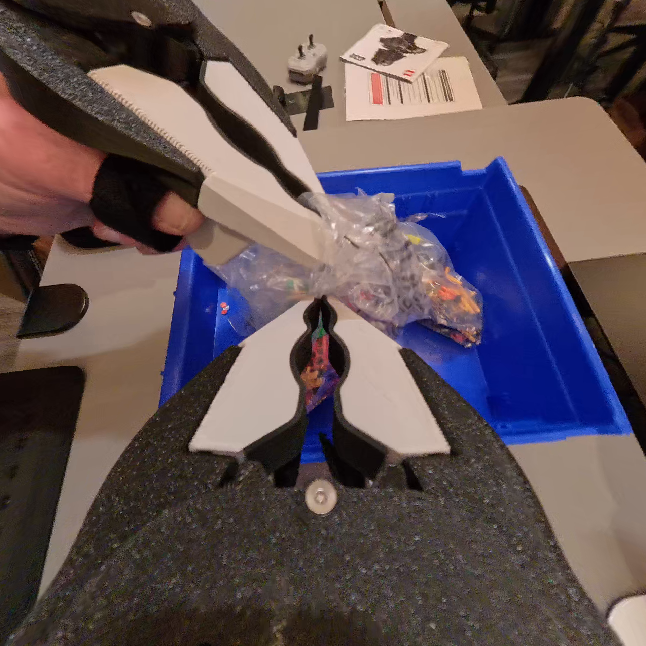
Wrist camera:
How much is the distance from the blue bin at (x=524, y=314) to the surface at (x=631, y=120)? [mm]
2134mm.
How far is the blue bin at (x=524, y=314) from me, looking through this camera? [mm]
205mm.
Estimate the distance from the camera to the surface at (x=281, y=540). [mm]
45mm.
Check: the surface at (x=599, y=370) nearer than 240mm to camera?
Yes.
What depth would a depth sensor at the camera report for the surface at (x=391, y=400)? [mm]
75mm.
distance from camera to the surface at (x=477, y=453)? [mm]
63mm.
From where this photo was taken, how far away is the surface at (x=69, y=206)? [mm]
124mm.
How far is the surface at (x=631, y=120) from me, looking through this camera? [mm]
1395mm.
